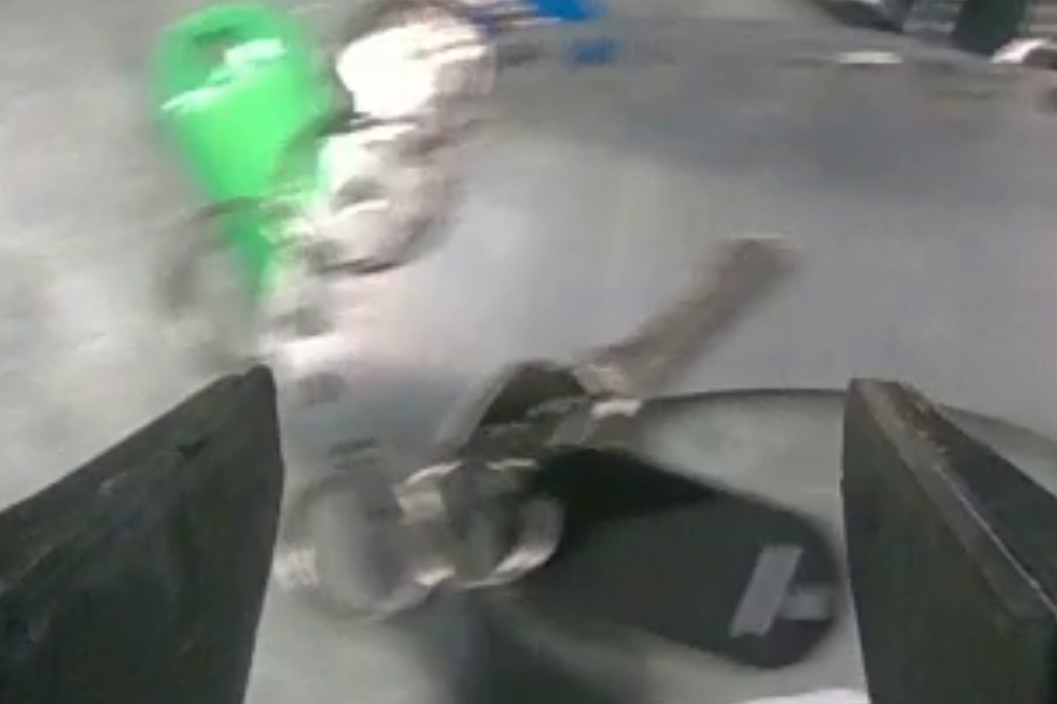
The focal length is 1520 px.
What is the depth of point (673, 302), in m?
0.21
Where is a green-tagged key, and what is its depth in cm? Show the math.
Pixel: (239, 75)
Edge pixels: (191, 171), (327, 92)
Apparent size = √((327 − 191)² + (171 − 92)²) = 157 px
Real size ≈ 2.2 cm
Distance = focal length × real size / apparent size = 1520 × 2.2 / 157 = 21.3 cm
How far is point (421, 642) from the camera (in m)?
0.21
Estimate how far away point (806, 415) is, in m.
0.21
